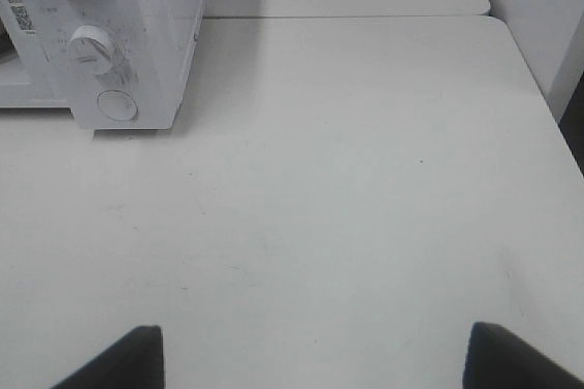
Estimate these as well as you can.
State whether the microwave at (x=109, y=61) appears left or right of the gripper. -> left
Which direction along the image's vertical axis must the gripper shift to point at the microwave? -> up
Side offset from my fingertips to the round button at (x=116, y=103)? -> left 7.1 inches
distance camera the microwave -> 17.2 inches
